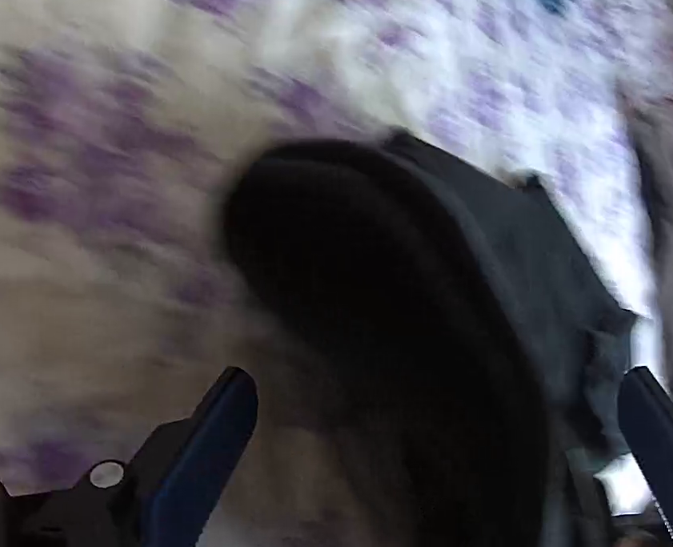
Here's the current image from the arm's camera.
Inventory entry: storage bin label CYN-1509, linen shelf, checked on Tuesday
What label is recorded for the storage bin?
CYN-1509
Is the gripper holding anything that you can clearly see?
No, nothing is clearly held, though a dark, blurry item is in front of its open fingers.
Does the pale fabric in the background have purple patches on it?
Yes, there are purple patches scattered across it.
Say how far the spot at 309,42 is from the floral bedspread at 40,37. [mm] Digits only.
116
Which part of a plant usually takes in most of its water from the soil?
The roots
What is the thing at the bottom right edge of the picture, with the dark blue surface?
A gripper finger
